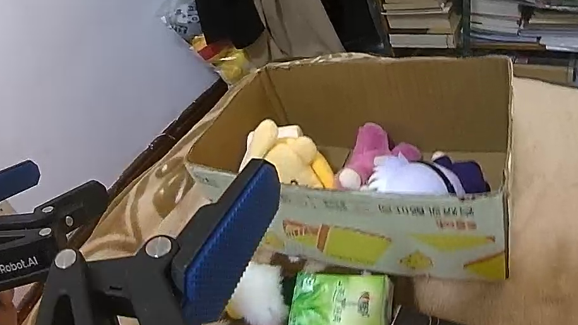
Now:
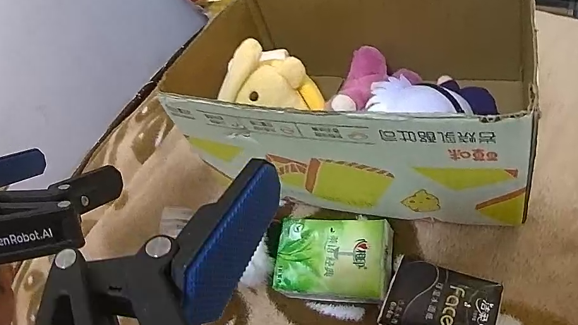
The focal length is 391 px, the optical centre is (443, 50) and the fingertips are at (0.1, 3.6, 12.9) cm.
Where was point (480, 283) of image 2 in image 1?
out of view
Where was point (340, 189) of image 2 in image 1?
[347, 249]
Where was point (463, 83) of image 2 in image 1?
[455, 157]
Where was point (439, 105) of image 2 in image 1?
[429, 184]
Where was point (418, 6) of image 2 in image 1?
[415, 89]
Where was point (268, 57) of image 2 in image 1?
[283, 134]
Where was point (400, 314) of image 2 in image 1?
out of view
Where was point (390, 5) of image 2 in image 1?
[390, 87]
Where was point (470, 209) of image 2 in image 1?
[459, 267]
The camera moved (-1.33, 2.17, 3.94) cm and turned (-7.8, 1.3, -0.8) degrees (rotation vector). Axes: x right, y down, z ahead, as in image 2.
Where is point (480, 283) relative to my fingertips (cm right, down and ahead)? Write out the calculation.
In image 1: out of view, so can't triangulate
Depth by eye ≈ 20.0 cm
Right of the camera ≈ 2.2 cm
Down from the camera ≈ 13.7 cm
Offset = (right, down, depth) - fingertips = (2.2, 13.7, 20.0) - (0.1, 3.6, 12.9) = (2.1, 10.1, 7.1) cm
Would the fingertips close on that exact spot? no
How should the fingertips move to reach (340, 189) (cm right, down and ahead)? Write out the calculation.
In image 1: (347, 249)
Lens distortion: too large to triangulate
Depth by eye ≈ 23.2 cm
Right of the camera ≈ -6.5 cm
Down from the camera ≈ 8.8 cm
Offset = (right, down, depth) - fingertips = (-6.5, 8.8, 23.2) - (0.1, 3.6, 12.9) = (-6.6, 5.2, 10.3) cm
Would the fingertips close on that exact spot? no
